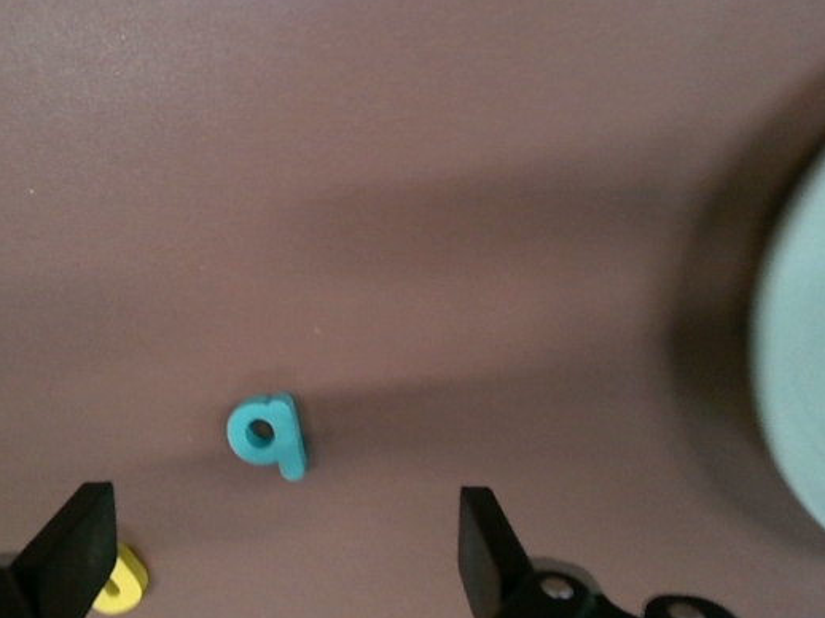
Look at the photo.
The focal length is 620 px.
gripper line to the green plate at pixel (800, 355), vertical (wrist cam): Up 2.9 centimetres
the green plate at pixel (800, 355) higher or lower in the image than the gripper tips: Higher
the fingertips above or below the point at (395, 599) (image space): Above
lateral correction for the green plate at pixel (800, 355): Right
